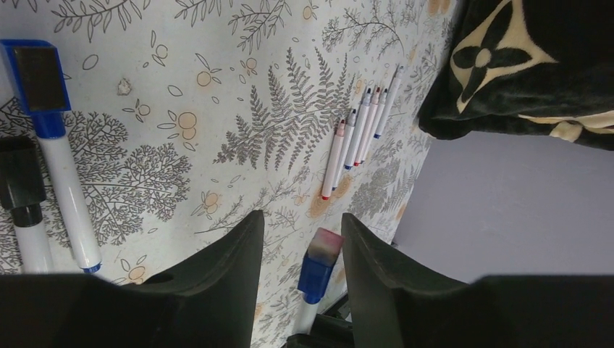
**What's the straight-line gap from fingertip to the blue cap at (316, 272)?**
1.3 in

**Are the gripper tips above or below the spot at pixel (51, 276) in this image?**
Above

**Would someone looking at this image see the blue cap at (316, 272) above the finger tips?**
No

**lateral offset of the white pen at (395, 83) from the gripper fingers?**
Right 4.0 in

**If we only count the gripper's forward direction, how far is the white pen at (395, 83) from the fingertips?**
8.9 in

